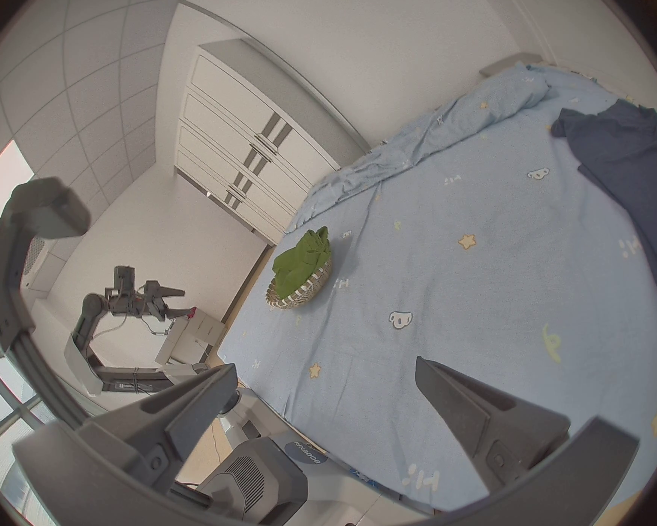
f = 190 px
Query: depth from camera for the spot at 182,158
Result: 1.804 m
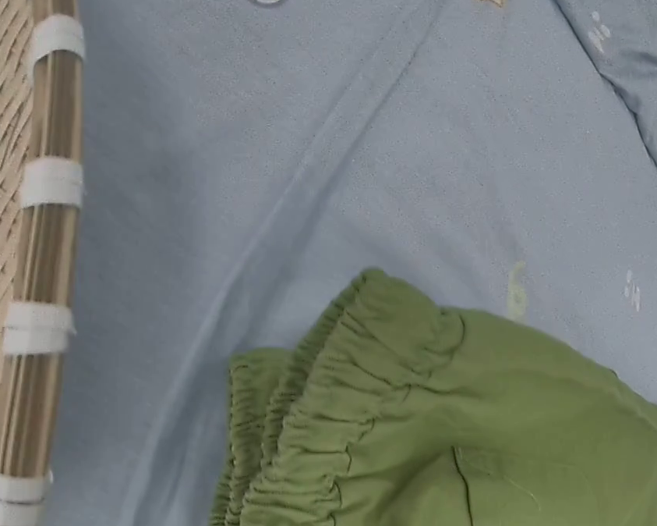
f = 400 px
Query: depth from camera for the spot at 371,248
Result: 0.186 m
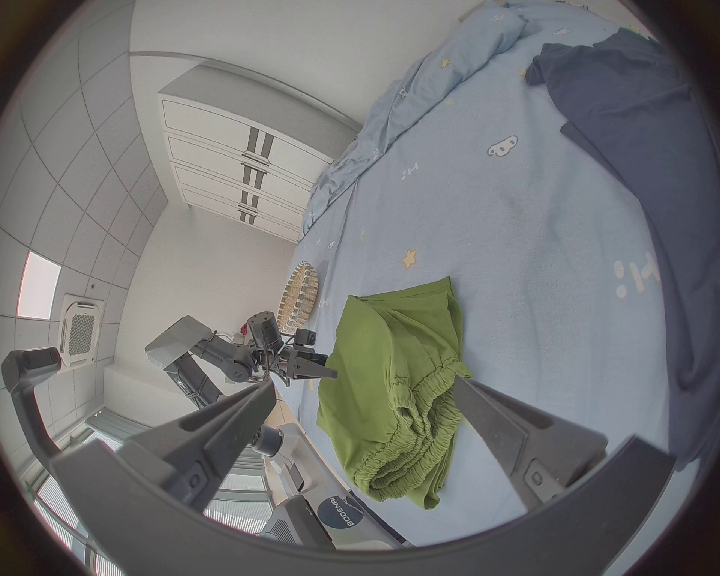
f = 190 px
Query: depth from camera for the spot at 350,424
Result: 0.250 m
